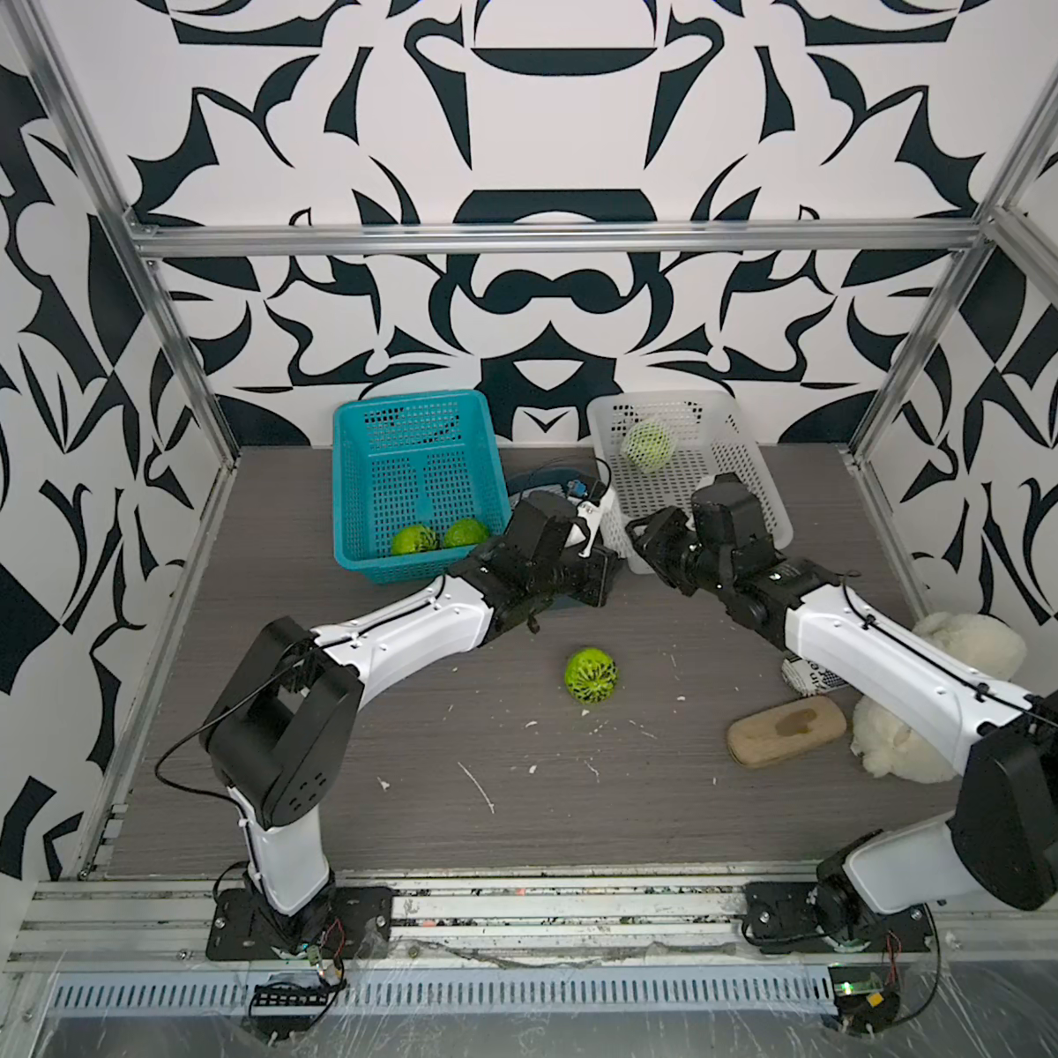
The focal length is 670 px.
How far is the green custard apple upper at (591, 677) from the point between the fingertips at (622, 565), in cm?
15.4
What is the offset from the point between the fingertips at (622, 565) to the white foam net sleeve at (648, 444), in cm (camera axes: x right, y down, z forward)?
8.5, -18.5, 25.9
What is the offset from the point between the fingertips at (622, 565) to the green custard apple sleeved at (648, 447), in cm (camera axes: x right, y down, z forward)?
8.5, -18.1, 26.2
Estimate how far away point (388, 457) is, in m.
1.20
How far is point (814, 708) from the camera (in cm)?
88.3
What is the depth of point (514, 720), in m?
0.91
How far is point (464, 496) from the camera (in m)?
1.16
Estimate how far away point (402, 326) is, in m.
1.09
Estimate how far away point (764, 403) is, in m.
1.20
